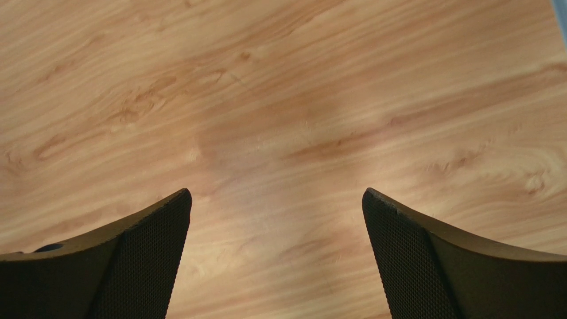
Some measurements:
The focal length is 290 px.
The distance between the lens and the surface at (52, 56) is 329 mm.
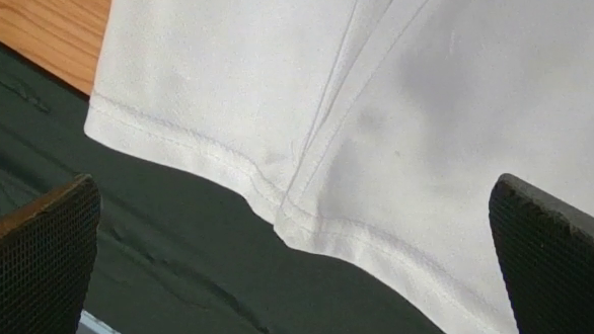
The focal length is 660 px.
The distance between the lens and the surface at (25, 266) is 113 mm.
